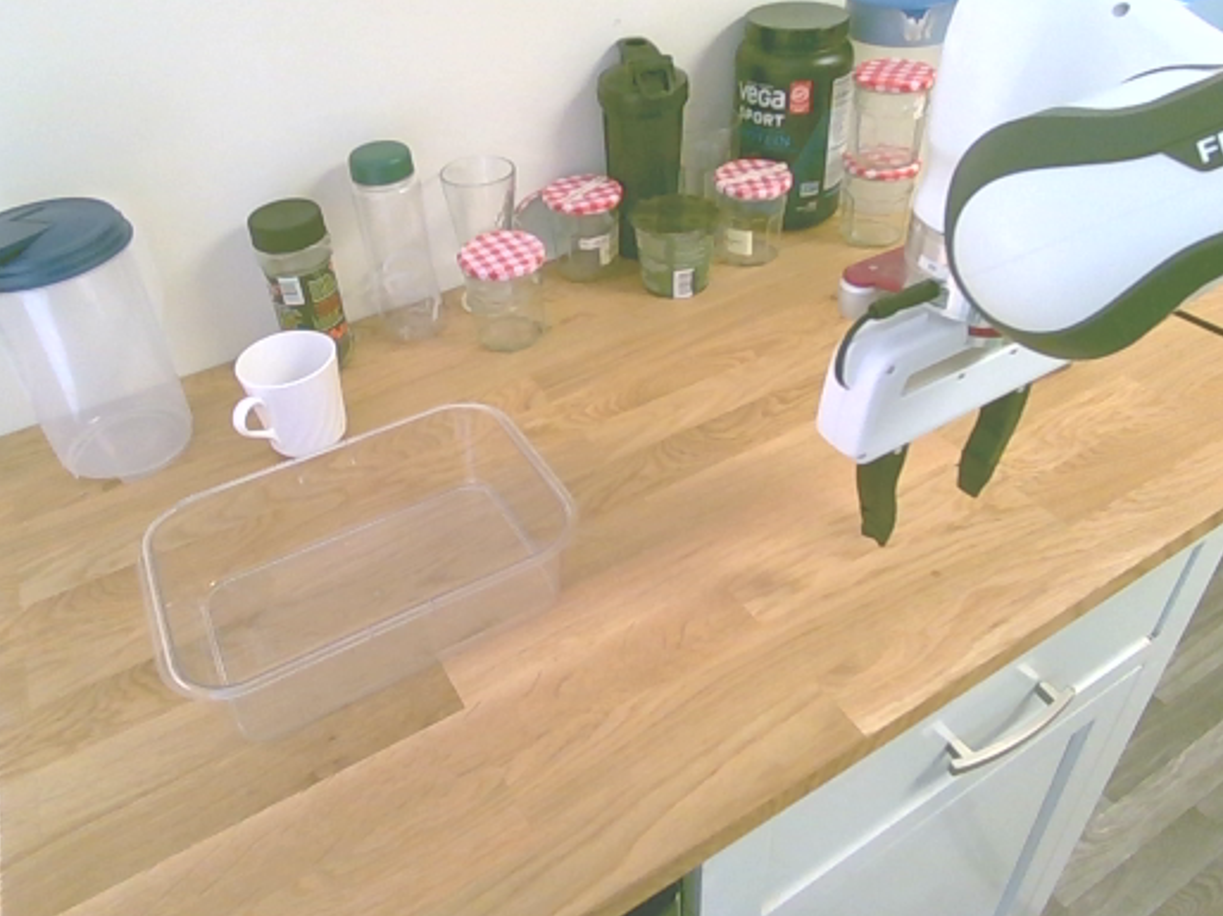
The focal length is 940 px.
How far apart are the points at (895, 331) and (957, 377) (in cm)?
6.2
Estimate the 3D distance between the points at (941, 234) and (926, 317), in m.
0.047
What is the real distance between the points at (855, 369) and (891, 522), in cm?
13.9
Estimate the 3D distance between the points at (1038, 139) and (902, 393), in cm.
19.1
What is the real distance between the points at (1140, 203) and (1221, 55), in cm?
11.9
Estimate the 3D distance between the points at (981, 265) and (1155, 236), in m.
0.063
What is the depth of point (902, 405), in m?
0.522
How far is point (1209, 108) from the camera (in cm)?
30.6
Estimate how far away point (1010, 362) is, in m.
0.557
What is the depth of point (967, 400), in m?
0.553
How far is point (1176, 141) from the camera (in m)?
0.314
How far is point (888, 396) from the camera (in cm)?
51.0
